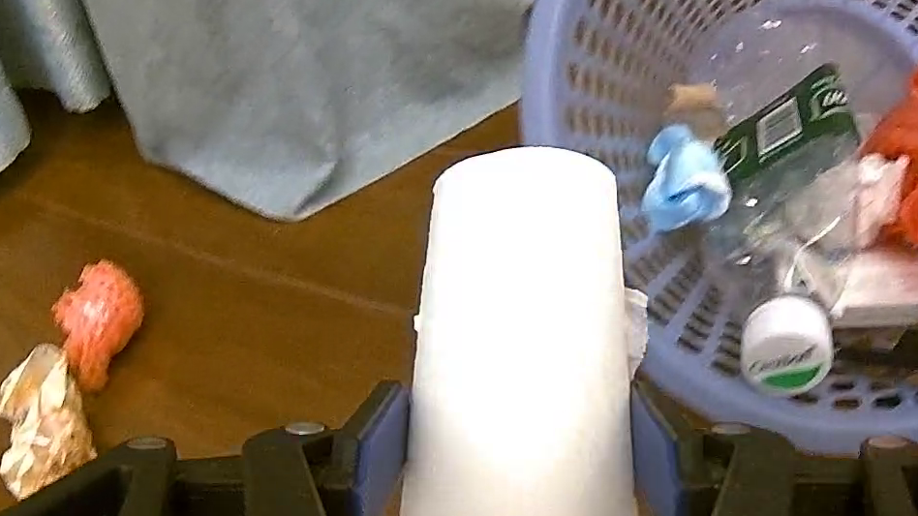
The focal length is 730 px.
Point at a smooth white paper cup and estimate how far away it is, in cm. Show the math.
Position in the image: (521, 373)
Edge pixels: (412, 369), (630, 372)
Apparent size = √((630 - 412)² + (372 - 369)²) = 218 px
Real size ≈ 4.1 cm
Distance from the camera = focal length × real size / apparent size = 730 × 4.1 / 218 = 13.7 cm
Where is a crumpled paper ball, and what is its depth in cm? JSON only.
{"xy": [42, 416], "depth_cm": 29.2}
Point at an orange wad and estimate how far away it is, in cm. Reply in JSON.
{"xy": [100, 319], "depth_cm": 35.0}
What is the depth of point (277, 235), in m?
0.445
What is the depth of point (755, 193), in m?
0.297
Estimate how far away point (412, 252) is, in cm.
42.9
